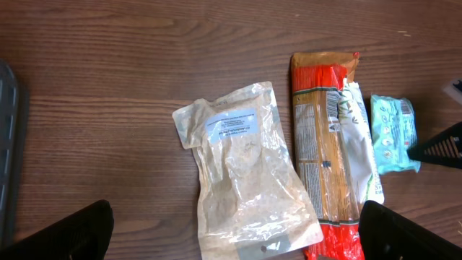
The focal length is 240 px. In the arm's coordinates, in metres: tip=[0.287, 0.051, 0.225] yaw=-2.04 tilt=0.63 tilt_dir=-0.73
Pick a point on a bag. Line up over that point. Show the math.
Bag: at (258, 223)
Where the gripper would land: (198, 180)
Gap right in the image: about 0.076 m
Gap up in the image: about -0.053 m
Image right, in the arm's axes = (cos(yaw), sin(yaw)) = (cos(-2.04), sin(-2.04)) = (-0.452, -0.892)
Image up, in the arm's axes = (-sin(yaw), cos(yaw)) = (0.892, -0.452)
Move = gap right * image right + gap up * image up = 0.076 * (-0.452, -0.892) + (-0.053) * (0.892, -0.452) = (-0.082, -0.044) m
Target = tip + move = (0.287, 0.051) + (-0.082, -0.044) = (0.205, 0.007) m
Length of the move = sqrt((-0.082)^2 + (-0.044)^2) = 0.093 m
Lined up before moving (within 0.02 m)? 0.093 >= 0.02, so no
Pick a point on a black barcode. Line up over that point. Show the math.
Black barcode: at (333, 94)
Where the gripper would land: (198, 180)
Gap right in the image: about 0.172 m
Gap up in the image: about 0.115 m
Image right, in the arm's axes = (cos(yaw), sin(yaw)) = (cos(-2.04), sin(-2.04)) = (-0.452, -0.892)
Image up, in the arm's axes = (-sin(yaw), cos(yaw)) = (0.892, -0.452)
Move = gap right * image right + gap up * image up = 0.172 * (-0.452, -0.892) + 0.115 * (0.892, -0.452) = (0.025, -0.205) m
Target = tip + move = (0.287, 0.051) + (0.025, -0.205) = (0.312, -0.154) m
Length of the move = sqrt(0.025^2 + (-0.205)^2) = 0.207 m
Lined up before moving (within 0.02 m)? 0.207 >= 0.02, so no
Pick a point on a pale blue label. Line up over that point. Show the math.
Pale blue label: at (234, 123)
Where the gripper would land: (198, 180)
Gap right in the image: about 0.043 m
Gap up in the image: about 0.076 m
Image right, in the arm's axes = (cos(yaw), sin(yaw)) = (cos(-2.04), sin(-2.04)) = (-0.452, -0.892)
Image up, in the arm's axes = (-sin(yaw), cos(yaw)) = (0.892, -0.452)
Move = gap right * image right + gap up * image up = 0.043 * (-0.452, -0.892) + 0.076 * (0.892, -0.452) = (0.048, -0.073) m
Target = tip + move = (0.287, 0.051) + (0.048, -0.073) = (0.335, -0.022) m
Length of the move = sqrt(0.048^2 + (-0.073)^2) = 0.087 m
Lined up before moving (within 0.02 m)? 0.087 >= 0.02, so no
